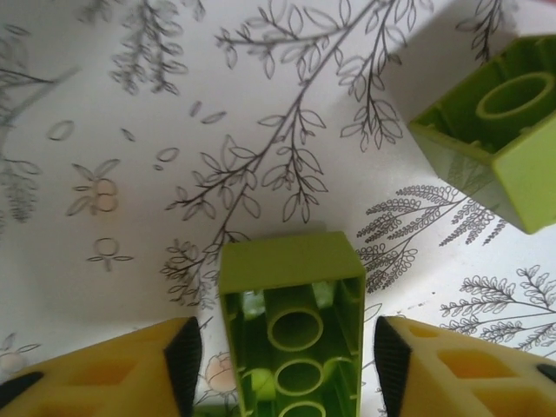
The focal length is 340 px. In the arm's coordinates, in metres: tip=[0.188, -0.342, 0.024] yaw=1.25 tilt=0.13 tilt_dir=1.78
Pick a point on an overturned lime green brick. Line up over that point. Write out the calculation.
Overturned lime green brick: at (291, 268)
Spot straight below the gripper: (287, 332)
Offset right in the picture ≈ 0.000 m
Offset up in the picture ≈ 0.026 m
Picture right, in the arm's axes = (cos(yaw), sin(yaw)) = (cos(1.25), sin(1.25)) = (0.315, 0.949)
Picture up, in the arm's axes = (-sin(yaw), cos(yaw)) = (-0.949, 0.315)
Move = offset right × picture right + offset up × picture up = 0.000 × (0.315, 0.949) + 0.026 × (-0.949, 0.315) = (-0.025, 0.008) m
Goal = tip + move = (0.188, -0.342) + (-0.025, 0.008) = (0.163, -0.334) m
Distance to move = √((-0.025)² + 0.008²) = 0.026 m
Lined up to begin with (within 0.02 m)? 0.026 ≥ 0.02, so no
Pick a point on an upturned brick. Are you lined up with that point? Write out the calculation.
Upturned brick: at (495, 130)
Spot straight below the gripper: (287, 332)
Offset right in the picture ≈ 0.039 m
Offset up in the picture ≈ 0.056 m
Picture right, in the arm's axes = (cos(yaw), sin(yaw)) = (cos(1.25), sin(1.25)) = (0.315, 0.949)
Picture up, in the arm's axes = (-sin(yaw), cos(yaw)) = (-0.949, 0.315)
Move = offset right × picture right + offset up × picture up = 0.039 × (0.315, 0.949) + 0.056 × (-0.949, 0.315) = (-0.041, 0.055) m
Goal = tip + move = (0.188, -0.342) + (-0.041, 0.055) = (0.147, -0.287) m
Distance to move = √((-0.041)² + 0.055²) = 0.069 m
Lined up (within 0.02 m)? 0.069 ≥ 0.02, so no
